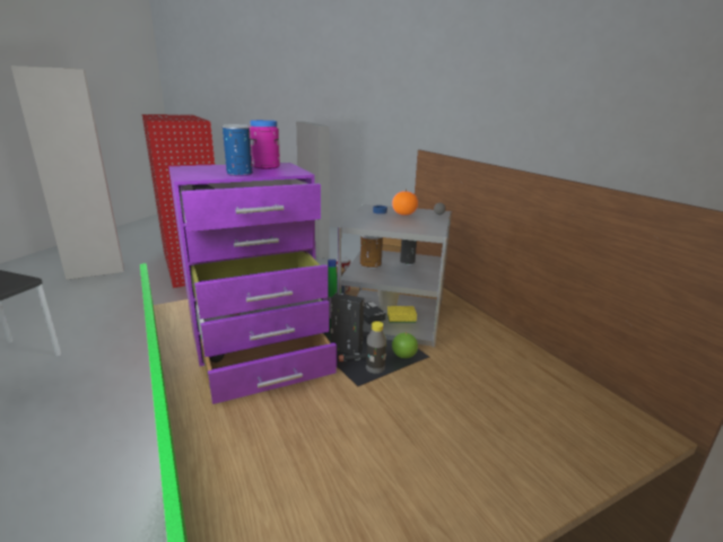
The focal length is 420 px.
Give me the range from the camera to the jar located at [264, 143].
46 inches.
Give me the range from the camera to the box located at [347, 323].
48 inches.
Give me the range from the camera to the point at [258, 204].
40 inches.
